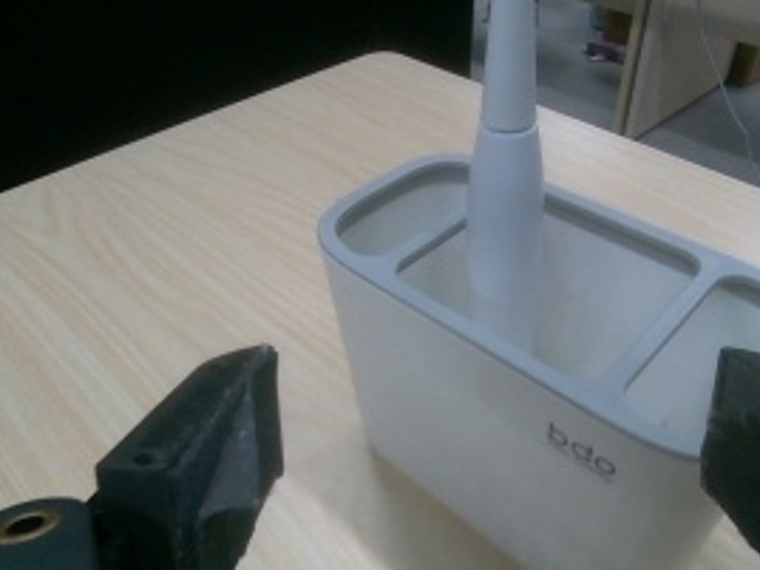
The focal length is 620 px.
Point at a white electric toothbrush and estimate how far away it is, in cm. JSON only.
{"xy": [506, 208], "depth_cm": 18.0}
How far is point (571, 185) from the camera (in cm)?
42.1
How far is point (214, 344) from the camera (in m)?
0.320
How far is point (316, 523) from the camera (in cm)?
25.2
